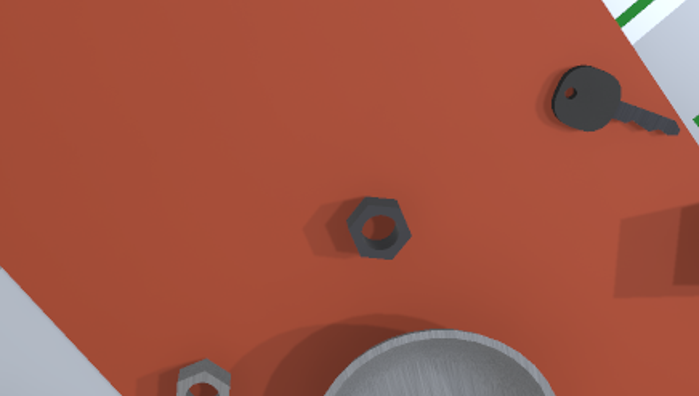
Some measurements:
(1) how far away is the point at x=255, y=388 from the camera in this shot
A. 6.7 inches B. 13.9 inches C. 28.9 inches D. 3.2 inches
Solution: B
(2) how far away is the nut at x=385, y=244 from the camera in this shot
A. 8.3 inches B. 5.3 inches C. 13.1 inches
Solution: C
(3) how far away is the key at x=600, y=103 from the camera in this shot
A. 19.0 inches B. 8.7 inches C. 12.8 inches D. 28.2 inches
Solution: C
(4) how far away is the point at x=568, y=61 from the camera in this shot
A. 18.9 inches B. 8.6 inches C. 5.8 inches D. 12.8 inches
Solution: D
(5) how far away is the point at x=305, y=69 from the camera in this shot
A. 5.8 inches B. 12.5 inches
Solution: B
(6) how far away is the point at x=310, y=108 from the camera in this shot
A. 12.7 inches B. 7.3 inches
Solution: A
